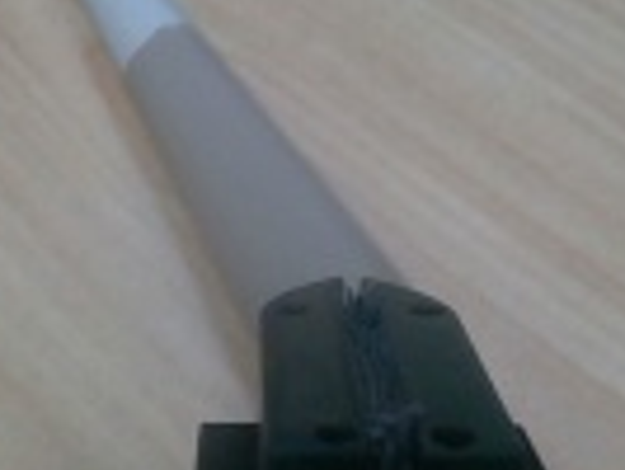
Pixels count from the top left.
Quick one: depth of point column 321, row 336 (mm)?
95mm
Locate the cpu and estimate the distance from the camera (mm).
Not visible
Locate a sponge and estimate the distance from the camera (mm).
Can't see any sponge
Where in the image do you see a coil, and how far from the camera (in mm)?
Not in frame
